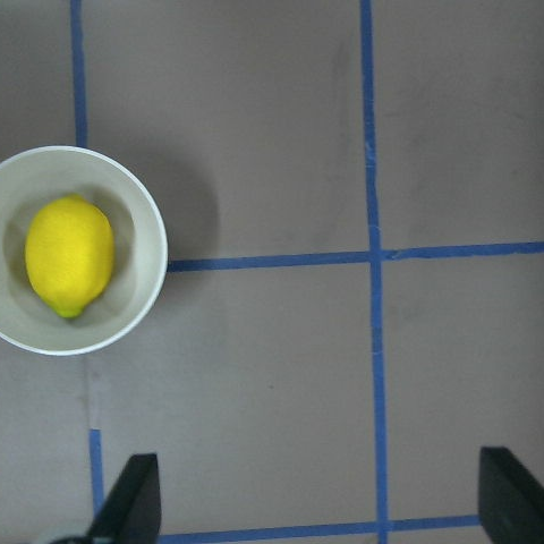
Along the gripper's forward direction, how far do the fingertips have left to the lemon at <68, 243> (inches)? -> About 9.2 in
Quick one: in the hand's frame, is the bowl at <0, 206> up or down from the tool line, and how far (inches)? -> Up: 3.2 in
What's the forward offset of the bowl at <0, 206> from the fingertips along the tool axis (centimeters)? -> About 24.7 cm
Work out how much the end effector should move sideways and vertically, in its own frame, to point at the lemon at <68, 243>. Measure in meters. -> Left: 0.165 m, up: 0.053 m
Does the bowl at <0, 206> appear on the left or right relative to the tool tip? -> Left
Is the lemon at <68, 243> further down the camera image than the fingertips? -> No
